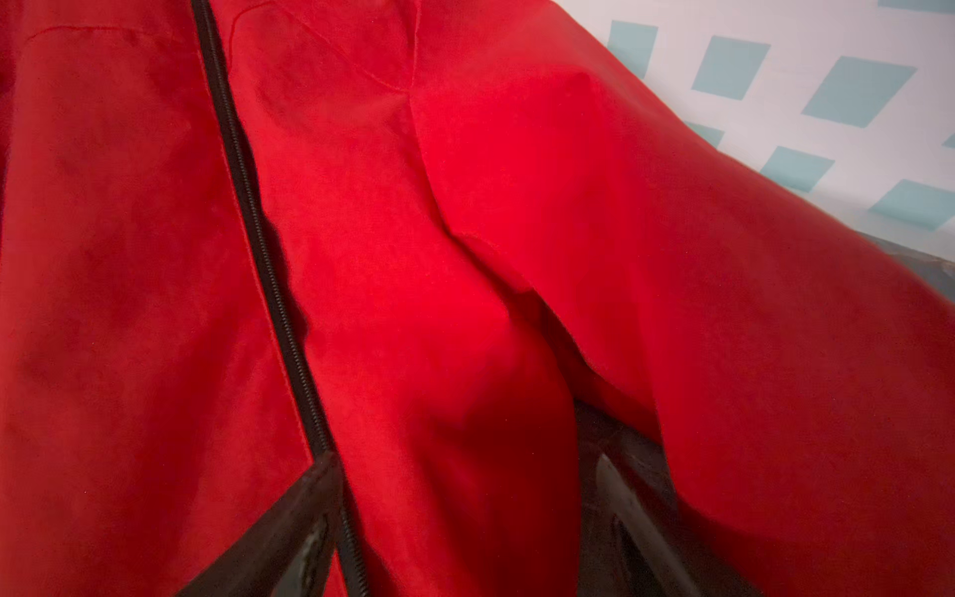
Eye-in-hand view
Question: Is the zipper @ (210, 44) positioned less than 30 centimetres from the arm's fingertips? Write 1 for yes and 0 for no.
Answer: 1

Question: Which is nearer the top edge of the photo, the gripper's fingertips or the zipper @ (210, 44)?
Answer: the zipper @ (210, 44)

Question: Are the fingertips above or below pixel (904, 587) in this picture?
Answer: above

